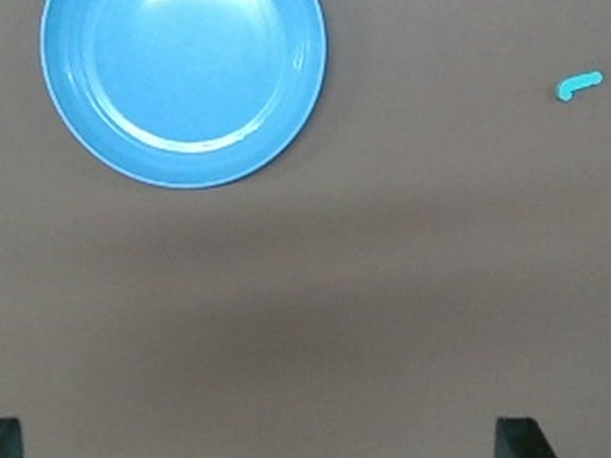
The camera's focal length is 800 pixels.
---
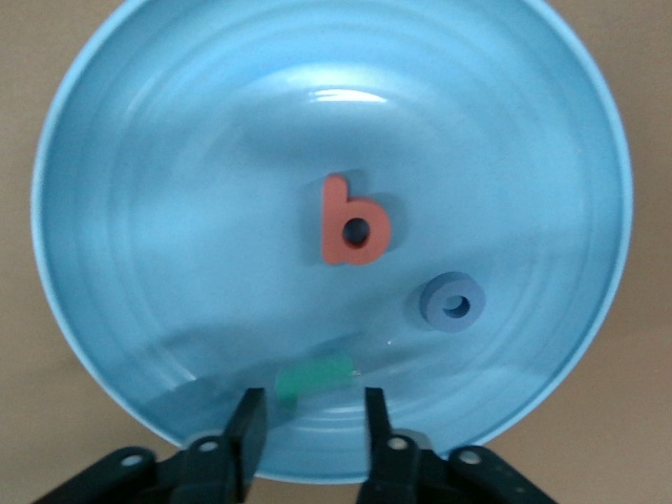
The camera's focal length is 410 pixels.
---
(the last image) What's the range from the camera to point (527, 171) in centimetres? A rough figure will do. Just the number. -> 14
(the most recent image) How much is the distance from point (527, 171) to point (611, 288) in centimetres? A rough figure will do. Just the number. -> 5
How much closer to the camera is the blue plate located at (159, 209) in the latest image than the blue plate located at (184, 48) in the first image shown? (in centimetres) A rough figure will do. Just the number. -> 42
